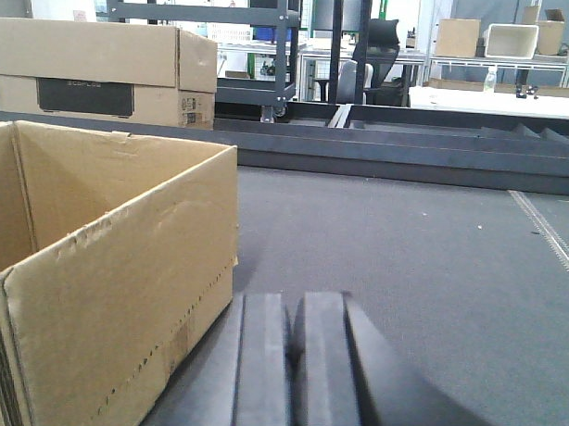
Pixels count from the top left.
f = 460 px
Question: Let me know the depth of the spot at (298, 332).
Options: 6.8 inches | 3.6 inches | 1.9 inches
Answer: 3.6 inches

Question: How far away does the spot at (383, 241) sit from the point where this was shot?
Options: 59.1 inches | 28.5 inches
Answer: 28.5 inches

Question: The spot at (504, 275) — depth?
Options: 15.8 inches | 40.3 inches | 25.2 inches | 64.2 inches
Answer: 25.2 inches

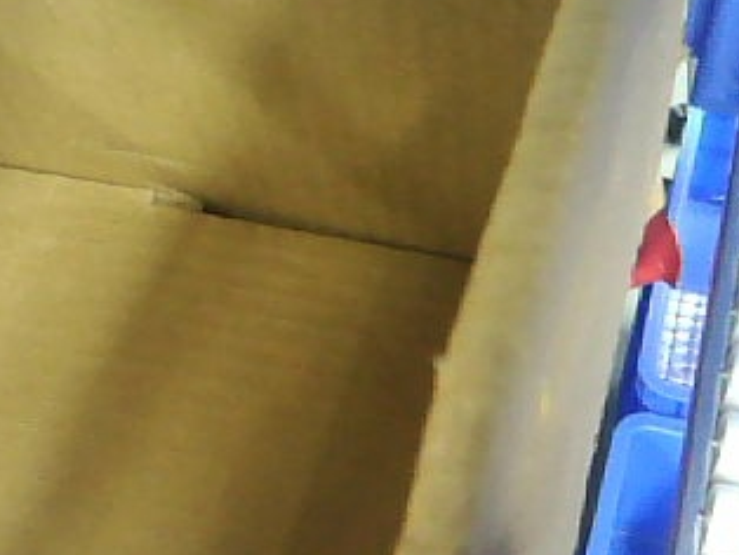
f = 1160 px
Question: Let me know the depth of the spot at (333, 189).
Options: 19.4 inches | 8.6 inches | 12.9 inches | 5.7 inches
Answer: 12.9 inches

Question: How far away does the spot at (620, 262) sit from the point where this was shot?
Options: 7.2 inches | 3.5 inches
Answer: 7.2 inches

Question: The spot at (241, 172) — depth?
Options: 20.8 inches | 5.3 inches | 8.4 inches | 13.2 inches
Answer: 13.2 inches

